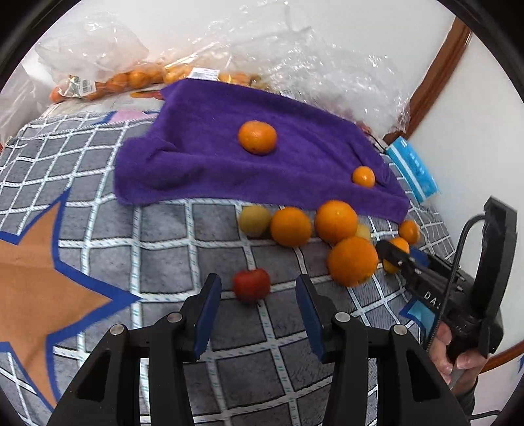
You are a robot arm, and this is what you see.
Prompt: Would it be false to say the smaller orange @ (x=363, y=176) is to the right of the small red tomato @ (x=252, y=286) from the camera's view?
Response: no

Prompt: If the photo is flipped horizontally, on which side of the smaller orange @ (x=363, y=176) would the small red tomato @ (x=252, y=286) appear: right or left?
Response: right

Prompt: Suppose the lens is sharp at the distance of the smaller orange @ (x=363, y=176). Is the small red tomato @ (x=252, y=286) blurry from being behind the focus or in front of the focus?
Response: in front of the focus

Prompt: If someone wrongly assumed the small red tomato @ (x=252, y=286) and the smaller orange @ (x=363, y=176) were equally far from the camera, would they underestimate or overestimate how big the smaller orange @ (x=363, y=176) is compared with the small red tomato @ (x=252, y=286)?
Response: underestimate

